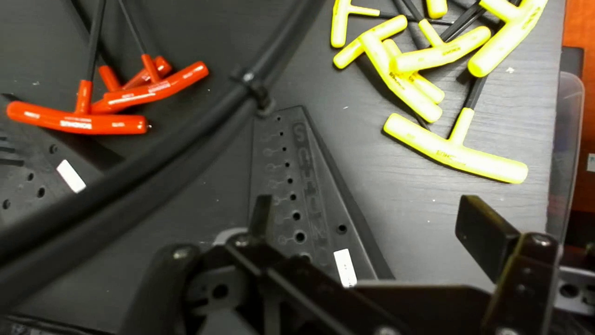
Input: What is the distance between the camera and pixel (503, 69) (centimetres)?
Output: 32.8 cm
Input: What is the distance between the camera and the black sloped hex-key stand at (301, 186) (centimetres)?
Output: 32.2 cm
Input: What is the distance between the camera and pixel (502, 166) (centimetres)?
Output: 30.7 cm
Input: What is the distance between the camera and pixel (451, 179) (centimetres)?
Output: 32.9 cm
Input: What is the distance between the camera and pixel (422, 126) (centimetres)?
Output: 33.6 cm
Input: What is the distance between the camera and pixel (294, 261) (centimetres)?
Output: 9.7 cm
